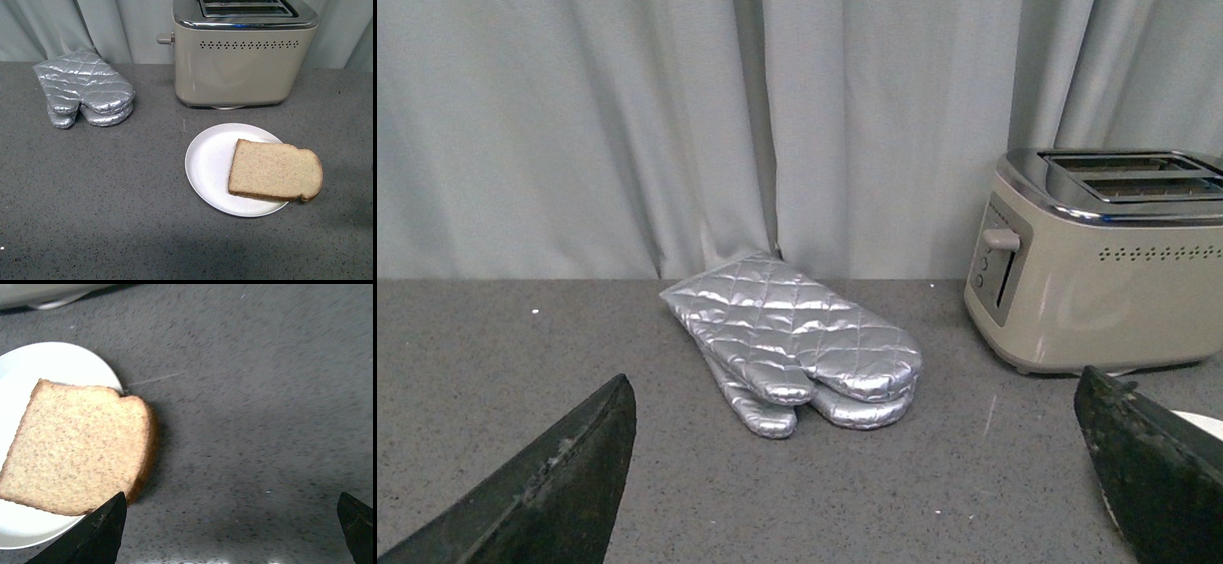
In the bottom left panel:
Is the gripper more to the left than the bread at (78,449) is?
no

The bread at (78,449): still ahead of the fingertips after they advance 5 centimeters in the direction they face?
yes

